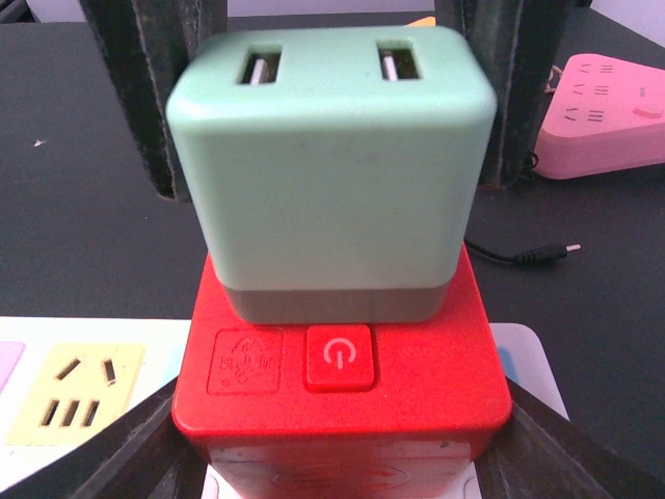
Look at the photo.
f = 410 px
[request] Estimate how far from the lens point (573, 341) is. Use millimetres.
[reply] 182
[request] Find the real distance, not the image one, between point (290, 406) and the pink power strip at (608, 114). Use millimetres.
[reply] 286
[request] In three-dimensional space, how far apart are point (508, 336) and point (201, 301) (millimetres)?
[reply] 115
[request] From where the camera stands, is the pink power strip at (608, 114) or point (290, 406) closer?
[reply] point (290, 406)
